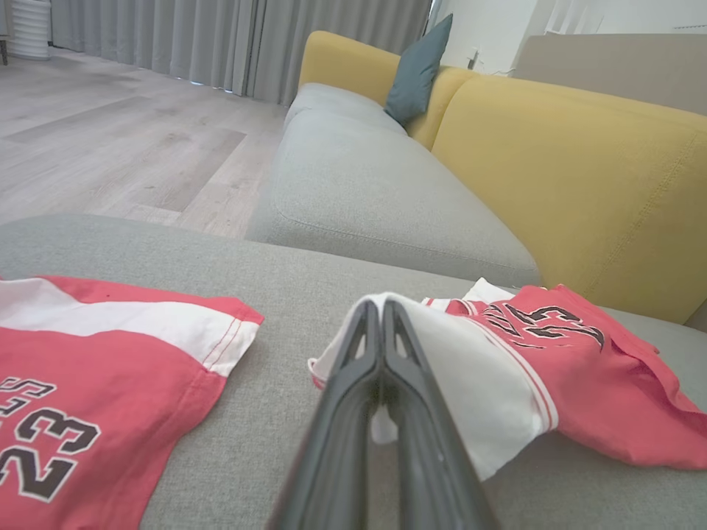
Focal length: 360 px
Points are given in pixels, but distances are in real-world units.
1. Please estimate how far the point at <532, 57> lies from the point at <135, 271>.
Approx. 1.81 metres.
2. Give me the depth of the point at <127, 128>.
Approx. 1.79 metres.
3. What depth does the camera see the point at <671, 310> at?
Approx. 0.66 metres.
4. Ranking the point at <198, 95> and the point at <243, 491> by distance from the camera, which comes out farther?
The point at <198, 95>.
5. In this image, which is closer: the point at <236, 85> or the point at <135, 271>?
The point at <135, 271>.
6. How far is the point at <532, 57> from where the picture was taken?
Approx. 1.54 metres.
